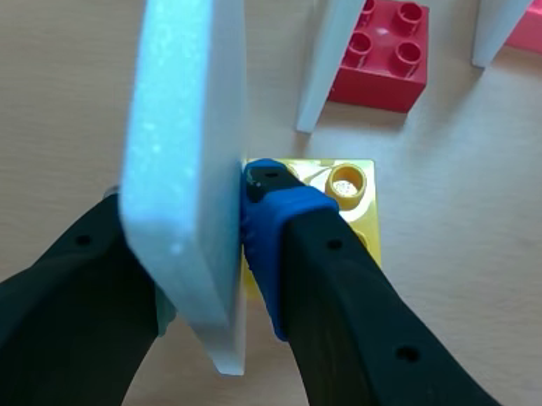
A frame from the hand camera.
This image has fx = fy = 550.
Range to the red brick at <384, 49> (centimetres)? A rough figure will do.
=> approximately 18 centimetres
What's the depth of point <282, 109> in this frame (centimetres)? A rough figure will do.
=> approximately 20 centimetres
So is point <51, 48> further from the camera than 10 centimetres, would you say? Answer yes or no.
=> yes
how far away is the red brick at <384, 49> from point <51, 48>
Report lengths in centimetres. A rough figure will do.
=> approximately 12 centimetres
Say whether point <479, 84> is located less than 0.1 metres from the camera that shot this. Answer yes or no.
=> no
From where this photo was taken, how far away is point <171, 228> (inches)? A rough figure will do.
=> approximately 2 inches
